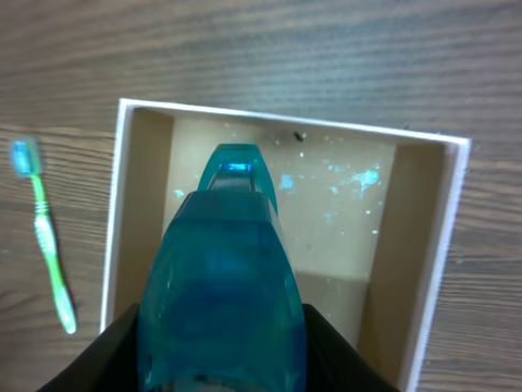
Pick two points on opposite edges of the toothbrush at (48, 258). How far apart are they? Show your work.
Physical span ≈ 18.2 cm
Edges: (21, 137), (63, 326)
Span in pixels = √((63 - 21)² + (326 - 137)²) = 194 px
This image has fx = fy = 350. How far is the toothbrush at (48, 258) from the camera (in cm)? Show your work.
Distance from the camera = focal length · physical span / span in pixels = 350 · 18.2 / 194 = 32.8 cm
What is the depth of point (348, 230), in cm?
28.9
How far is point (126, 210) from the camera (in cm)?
22.5
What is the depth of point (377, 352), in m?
0.259
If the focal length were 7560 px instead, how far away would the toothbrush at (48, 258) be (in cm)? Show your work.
Distance from the camera = focal length · physical span / span in pixels = 7560 · 18.2 / 194 = 709.2 cm
